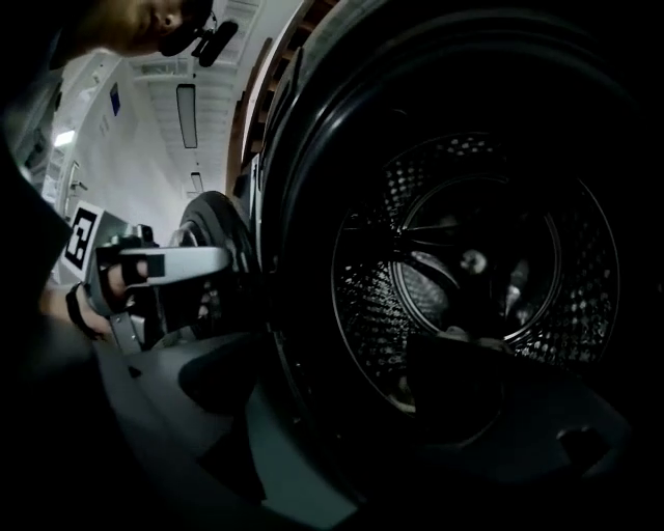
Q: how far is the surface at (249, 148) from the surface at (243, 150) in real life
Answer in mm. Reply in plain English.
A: Straight line: 272 mm.
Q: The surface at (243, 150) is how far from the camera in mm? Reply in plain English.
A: 1283 mm, roughly.
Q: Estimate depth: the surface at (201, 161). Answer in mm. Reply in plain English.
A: 2387 mm.
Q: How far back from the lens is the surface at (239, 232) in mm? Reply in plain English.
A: I'd estimate 245 mm.
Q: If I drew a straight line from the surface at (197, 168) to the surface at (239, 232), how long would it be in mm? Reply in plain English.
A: I get 4198 mm.
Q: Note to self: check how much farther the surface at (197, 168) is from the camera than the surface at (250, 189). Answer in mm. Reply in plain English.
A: Roughly 1925 mm.
